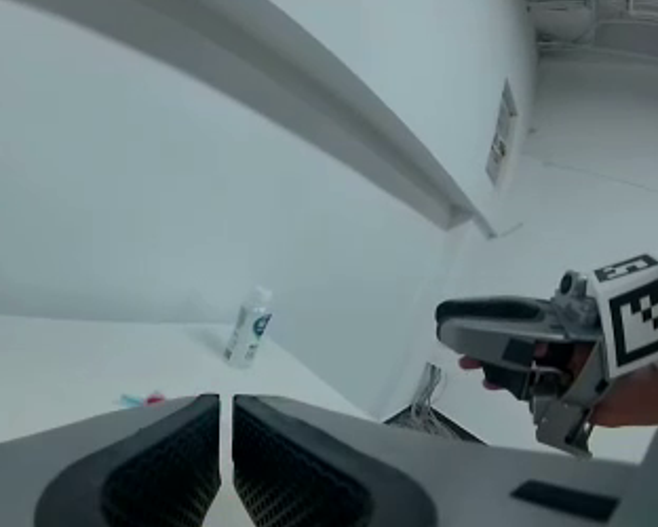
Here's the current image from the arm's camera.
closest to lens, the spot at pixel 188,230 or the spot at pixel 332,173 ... the spot at pixel 188,230
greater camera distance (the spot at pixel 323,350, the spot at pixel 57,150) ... the spot at pixel 323,350
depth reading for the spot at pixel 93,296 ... 0.563 m
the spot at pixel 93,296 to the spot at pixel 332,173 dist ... 0.781 m
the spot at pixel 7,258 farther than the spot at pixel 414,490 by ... 0.341 m
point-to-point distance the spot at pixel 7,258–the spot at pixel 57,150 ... 0.237 m
